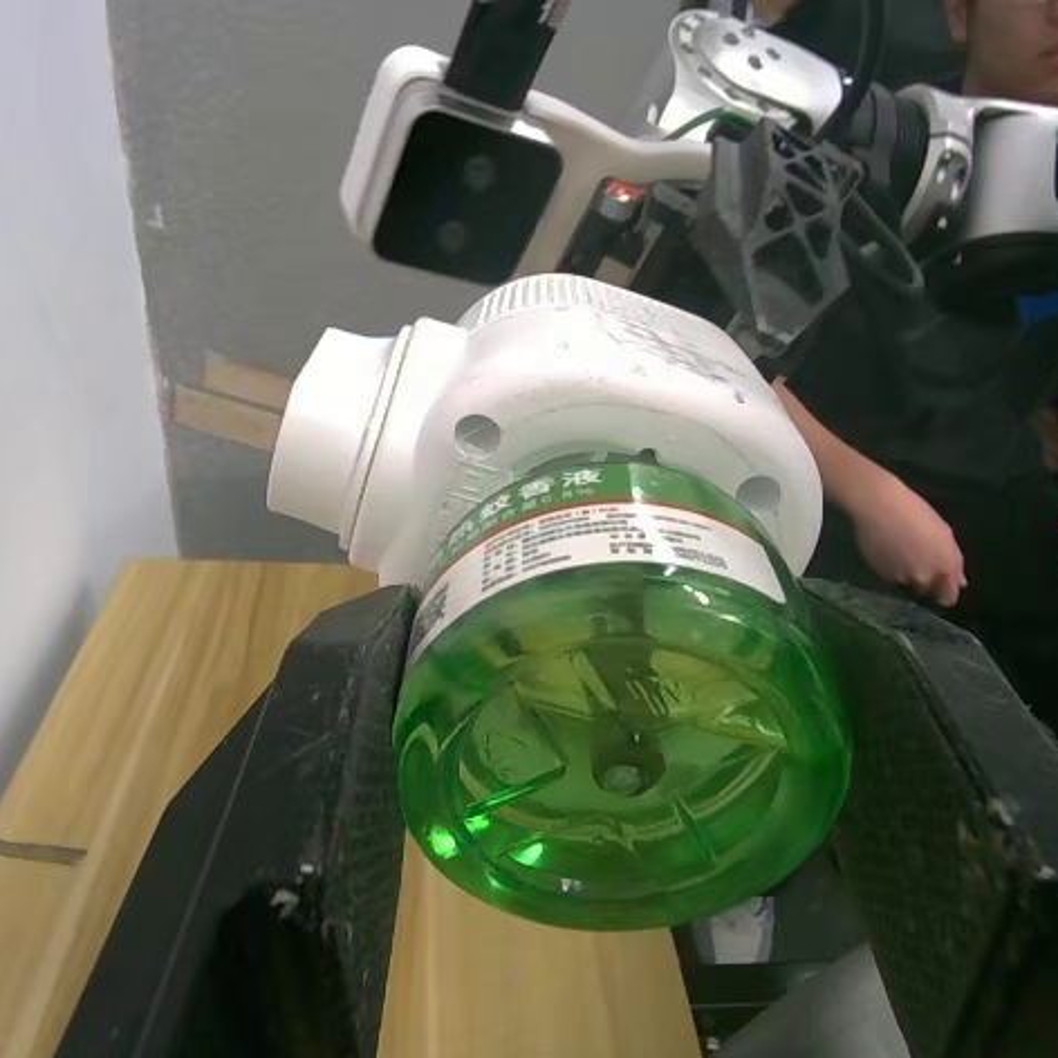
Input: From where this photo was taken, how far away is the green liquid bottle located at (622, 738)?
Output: 8.1 centimetres
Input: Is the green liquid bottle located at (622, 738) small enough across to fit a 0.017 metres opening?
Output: no
